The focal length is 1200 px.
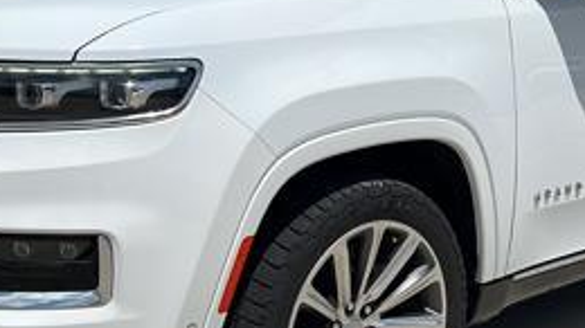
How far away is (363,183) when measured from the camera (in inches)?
126

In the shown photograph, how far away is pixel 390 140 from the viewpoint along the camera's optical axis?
10.4ft

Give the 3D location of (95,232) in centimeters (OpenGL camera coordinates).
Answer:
(-44, -15, -272)

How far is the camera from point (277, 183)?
2938mm

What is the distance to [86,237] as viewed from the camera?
2.74 m

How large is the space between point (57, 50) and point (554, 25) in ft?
5.25

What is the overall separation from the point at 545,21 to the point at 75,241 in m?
1.62

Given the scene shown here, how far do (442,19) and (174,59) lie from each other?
2.90ft

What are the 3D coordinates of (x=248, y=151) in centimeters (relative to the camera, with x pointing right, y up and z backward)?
(-10, 3, -286)

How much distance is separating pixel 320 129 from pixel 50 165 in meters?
0.69

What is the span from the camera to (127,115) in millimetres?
2733

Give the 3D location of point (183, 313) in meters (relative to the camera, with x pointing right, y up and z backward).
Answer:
(-0.26, -0.35, -2.86)

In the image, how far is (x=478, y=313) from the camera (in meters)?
3.68

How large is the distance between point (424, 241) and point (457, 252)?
5.9 inches

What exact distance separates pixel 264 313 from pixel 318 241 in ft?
0.76

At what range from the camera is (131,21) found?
279 centimetres

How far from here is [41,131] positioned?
2.73 meters

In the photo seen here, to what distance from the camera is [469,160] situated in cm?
340
